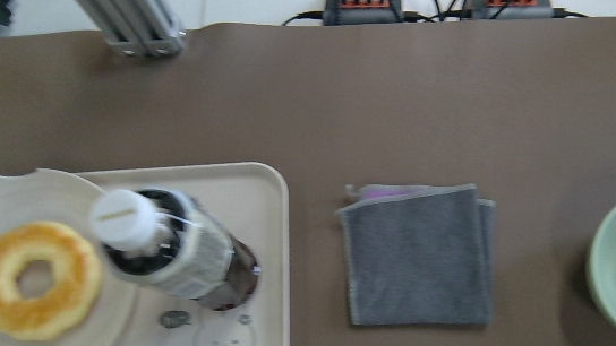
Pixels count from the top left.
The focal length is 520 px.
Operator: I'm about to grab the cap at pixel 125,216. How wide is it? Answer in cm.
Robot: 3.8 cm
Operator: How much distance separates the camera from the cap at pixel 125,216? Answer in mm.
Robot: 313 mm
